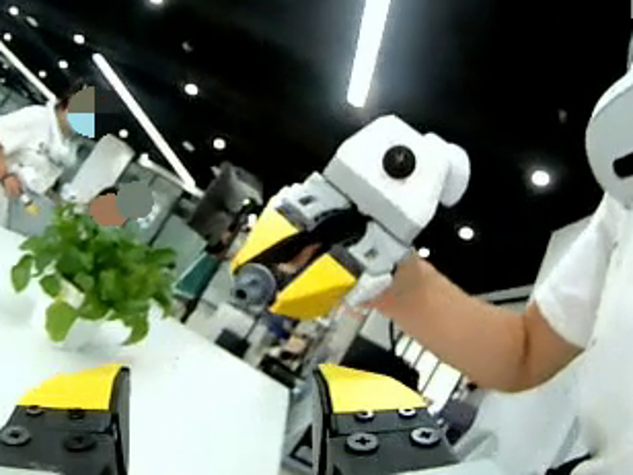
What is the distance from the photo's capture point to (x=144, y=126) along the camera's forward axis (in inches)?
204.85

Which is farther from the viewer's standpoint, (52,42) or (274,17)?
(52,42)

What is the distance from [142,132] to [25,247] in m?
5.115

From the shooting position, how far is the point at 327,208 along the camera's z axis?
26.9 cm

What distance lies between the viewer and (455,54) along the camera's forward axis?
9.188ft

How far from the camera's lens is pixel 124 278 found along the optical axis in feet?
2.495

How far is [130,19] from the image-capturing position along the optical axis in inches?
147.54

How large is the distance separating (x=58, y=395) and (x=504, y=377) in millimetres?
440

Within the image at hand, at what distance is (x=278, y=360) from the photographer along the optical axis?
4.597 meters

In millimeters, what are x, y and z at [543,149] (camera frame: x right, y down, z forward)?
(1941, -653, 3247)

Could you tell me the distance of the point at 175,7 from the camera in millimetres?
3379

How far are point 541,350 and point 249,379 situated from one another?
4.348 ft

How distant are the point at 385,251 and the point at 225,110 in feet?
16.073

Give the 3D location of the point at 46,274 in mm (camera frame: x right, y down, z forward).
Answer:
(-499, 82, 703)

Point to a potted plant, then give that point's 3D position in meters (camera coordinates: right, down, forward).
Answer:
[91,272], at (-0.414, 0.074, 0.735)

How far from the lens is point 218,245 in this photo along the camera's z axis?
2130 millimetres

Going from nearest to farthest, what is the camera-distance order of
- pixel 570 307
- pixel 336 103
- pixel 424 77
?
pixel 570 307, pixel 424 77, pixel 336 103
